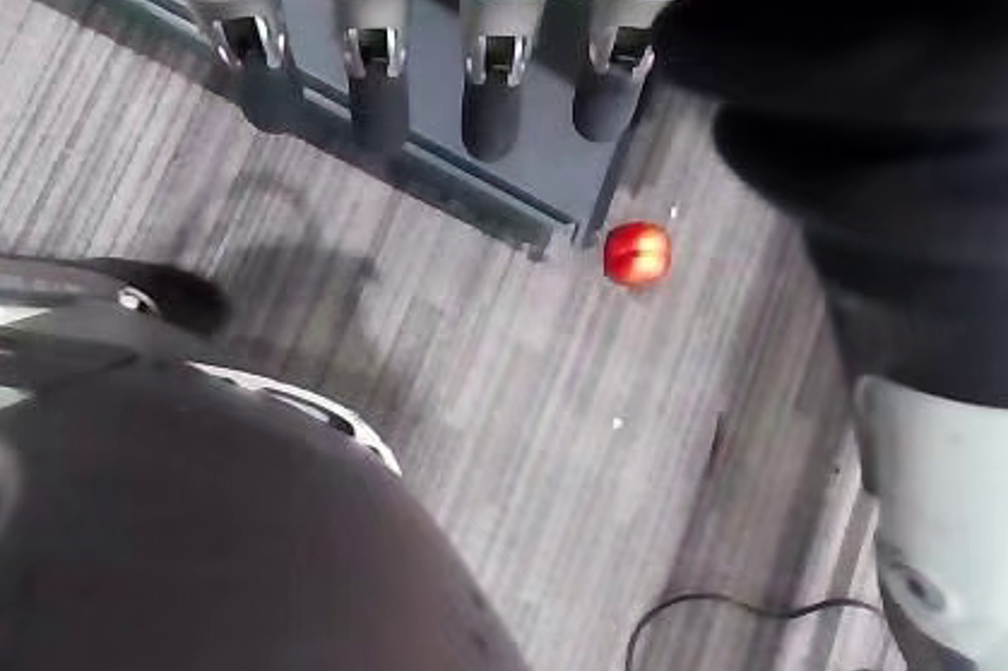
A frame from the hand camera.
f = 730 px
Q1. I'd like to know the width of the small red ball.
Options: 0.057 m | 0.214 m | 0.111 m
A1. 0.057 m

